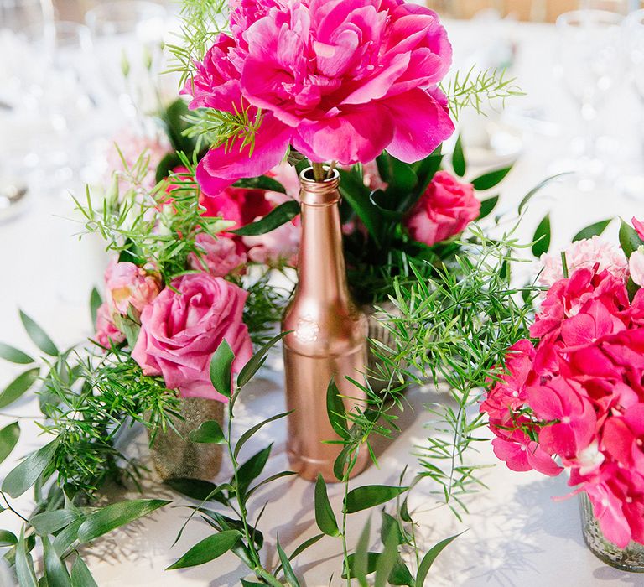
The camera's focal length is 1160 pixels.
<question>What distance separates the textured glass vase at 186,450 from the camera? In mm, please. Digits only.</question>
<answer>829</answer>
<question>From where the camera stands, is the stemware in background at 590,78 or the pink rose at 192,332 closer?</question>
<answer>pink rose</answer>
<question>So how far away from us is the copper bottle vase at 319,336 in this picture? In mm, please. Digits only.</question>
<answer>787</answer>
<question>I'd like the distance from the camera to pixel 146,15. In mm, please. Digits only.</question>
<answer>1331</answer>
<question>Depth-wise, which is further back, pixel 168,138 or the green stem at 239,496?</question>
<answer>pixel 168,138</answer>
